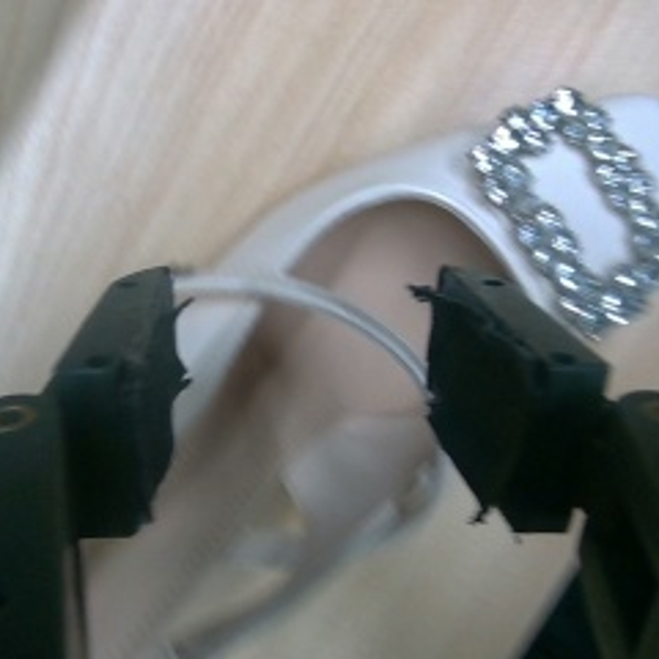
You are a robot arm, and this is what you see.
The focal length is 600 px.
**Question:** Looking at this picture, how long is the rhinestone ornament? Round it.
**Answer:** 0.07 m

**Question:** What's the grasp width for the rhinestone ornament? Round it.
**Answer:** 0.04 m

